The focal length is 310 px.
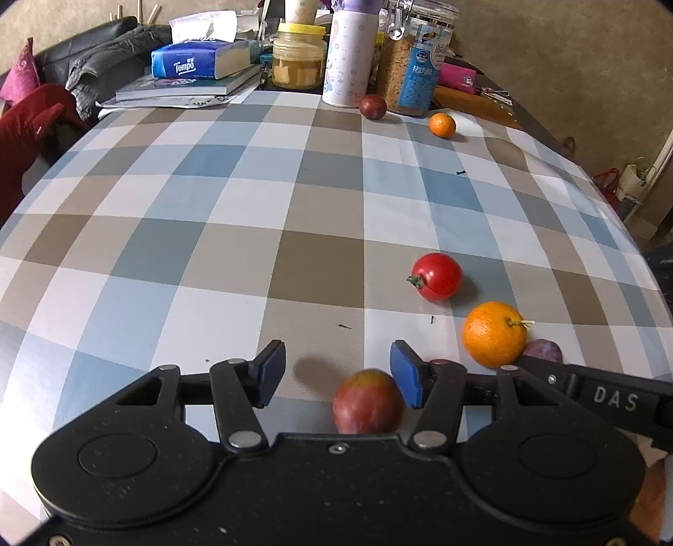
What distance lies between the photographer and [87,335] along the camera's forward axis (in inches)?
6.19

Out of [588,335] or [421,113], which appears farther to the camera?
[421,113]

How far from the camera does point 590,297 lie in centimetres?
24.1

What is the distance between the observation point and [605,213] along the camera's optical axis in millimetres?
361

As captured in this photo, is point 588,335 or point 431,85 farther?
point 431,85

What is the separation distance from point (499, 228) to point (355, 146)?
180 mm

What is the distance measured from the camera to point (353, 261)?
227mm

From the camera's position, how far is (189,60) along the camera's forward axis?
1.255ft

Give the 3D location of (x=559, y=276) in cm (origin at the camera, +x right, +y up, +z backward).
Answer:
(21.5, -0.3, -25.1)

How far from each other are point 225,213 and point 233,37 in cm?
38.1

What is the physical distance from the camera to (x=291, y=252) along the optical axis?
0.225 m

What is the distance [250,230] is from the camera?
0.233 metres

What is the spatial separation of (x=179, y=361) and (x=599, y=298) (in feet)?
1.223

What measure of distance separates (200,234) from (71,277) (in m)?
0.118

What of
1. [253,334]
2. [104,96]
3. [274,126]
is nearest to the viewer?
[253,334]

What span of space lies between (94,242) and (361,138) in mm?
307

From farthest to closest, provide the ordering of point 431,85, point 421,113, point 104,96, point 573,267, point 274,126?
point 104,96, point 421,113, point 431,85, point 274,126, point 573,267

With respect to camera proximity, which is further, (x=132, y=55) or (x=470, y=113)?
(x=132, y=55)

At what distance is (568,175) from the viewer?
1.360 ft

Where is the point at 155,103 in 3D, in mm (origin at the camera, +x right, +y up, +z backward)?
(-285, 265, -374)

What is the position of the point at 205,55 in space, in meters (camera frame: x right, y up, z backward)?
(-0.211, 0.345, -0.373)

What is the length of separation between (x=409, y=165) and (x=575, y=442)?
0.321 meters

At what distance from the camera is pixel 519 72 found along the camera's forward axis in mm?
1166
